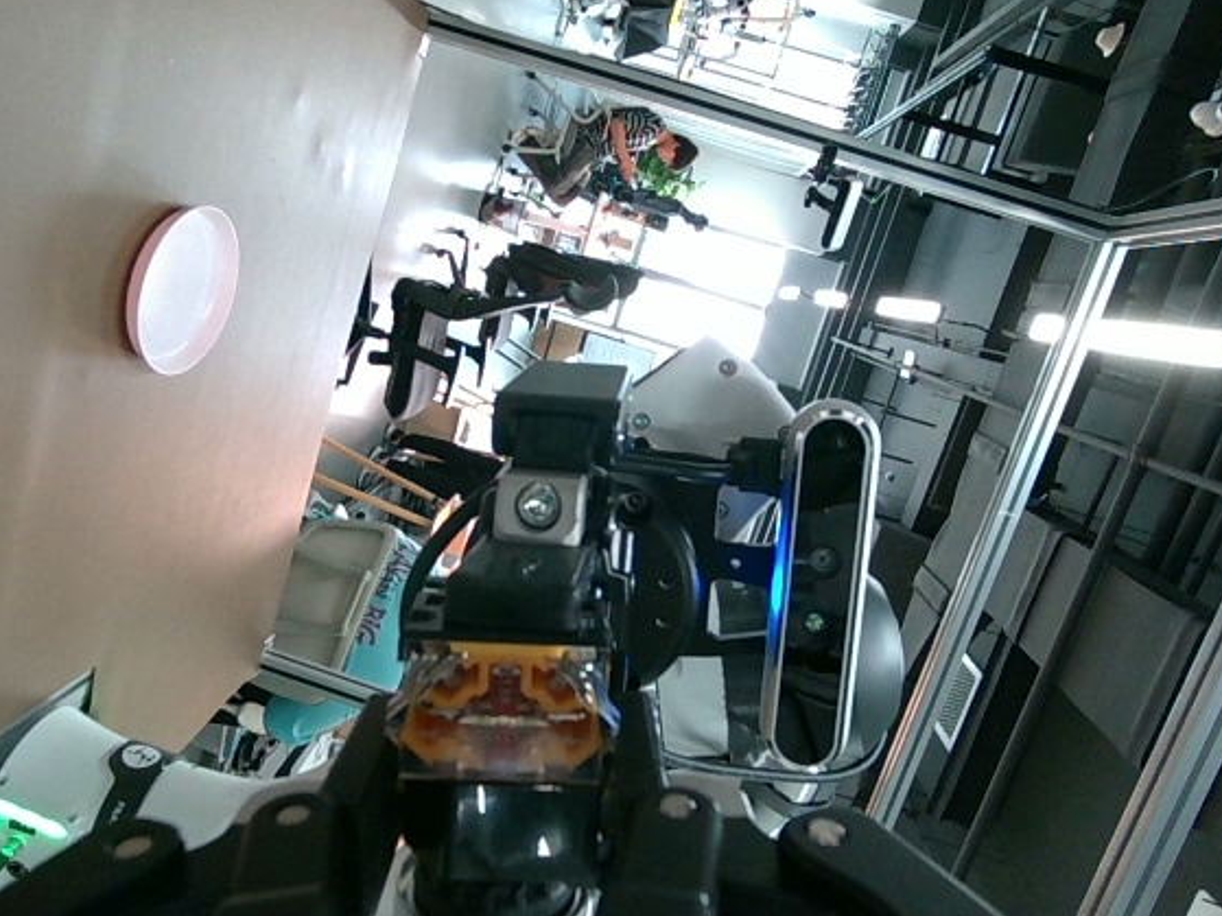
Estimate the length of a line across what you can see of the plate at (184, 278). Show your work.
Real span ≈ 18.1 cm
Edge pixels: (154, 371), (209, 205)
Span in pixels = √((209 − 154)² + (371 − 205)²) = 175 px
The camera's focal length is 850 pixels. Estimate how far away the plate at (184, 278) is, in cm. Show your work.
Depth = focal length × real span / span in pixels = 850 × 18.1 / 175 = 87.9 cm
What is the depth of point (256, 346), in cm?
110.8
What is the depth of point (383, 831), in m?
0.137
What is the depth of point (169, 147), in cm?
79.7
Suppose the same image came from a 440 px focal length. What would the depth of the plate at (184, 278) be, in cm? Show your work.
Depth = focal length × real span / span in pixels = 440 × 18.1 / 175 = 45.5 cm
